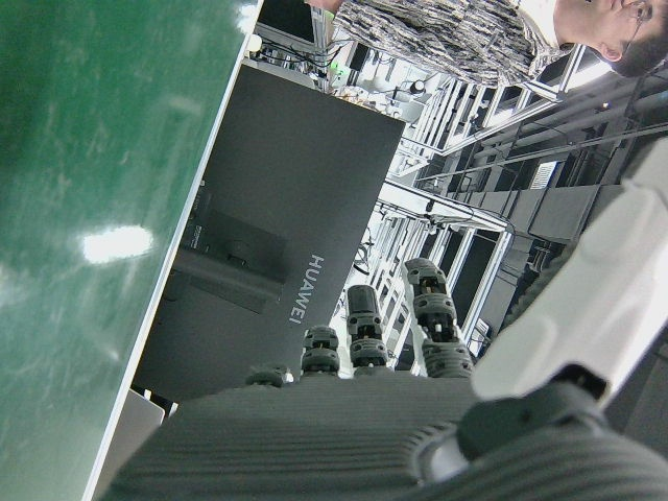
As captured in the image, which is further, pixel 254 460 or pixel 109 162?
pixel 109 162

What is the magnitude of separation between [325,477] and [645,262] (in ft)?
0.197

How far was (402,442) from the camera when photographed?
0.085 m

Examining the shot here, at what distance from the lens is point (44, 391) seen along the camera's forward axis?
0.598ft

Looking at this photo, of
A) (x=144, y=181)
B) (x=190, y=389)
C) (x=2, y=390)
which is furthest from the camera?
(x=190, y=389)

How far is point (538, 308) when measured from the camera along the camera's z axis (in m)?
0.079

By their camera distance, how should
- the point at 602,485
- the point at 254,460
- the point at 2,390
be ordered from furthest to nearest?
the point at 2,390
the point at 254,460
the point at 602,485

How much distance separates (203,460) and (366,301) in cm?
16.2

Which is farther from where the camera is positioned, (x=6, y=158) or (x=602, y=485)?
(x=6, y=158)

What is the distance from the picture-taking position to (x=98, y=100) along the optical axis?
0.145 m

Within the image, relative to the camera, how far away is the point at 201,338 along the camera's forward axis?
72.6 cm

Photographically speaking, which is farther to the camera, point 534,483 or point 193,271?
point 193,271

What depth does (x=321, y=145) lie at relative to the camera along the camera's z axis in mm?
649

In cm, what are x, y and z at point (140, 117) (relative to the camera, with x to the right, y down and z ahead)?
(-7.1, -5.0, 17.6)

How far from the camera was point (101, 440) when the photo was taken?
0.284 metres

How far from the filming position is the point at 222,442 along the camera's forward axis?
89 millimetres

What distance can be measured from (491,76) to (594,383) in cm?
142.3

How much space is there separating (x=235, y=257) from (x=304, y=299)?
4.50 inches

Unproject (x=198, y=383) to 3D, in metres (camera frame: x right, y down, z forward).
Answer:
(-0.212, 0.201, 0.750)

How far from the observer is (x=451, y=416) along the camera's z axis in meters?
0.093

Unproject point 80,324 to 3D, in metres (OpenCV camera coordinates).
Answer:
(-0.101, 0.028, 0.192)

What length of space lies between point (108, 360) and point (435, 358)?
0.533ft

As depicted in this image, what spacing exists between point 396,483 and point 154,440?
0.046 m
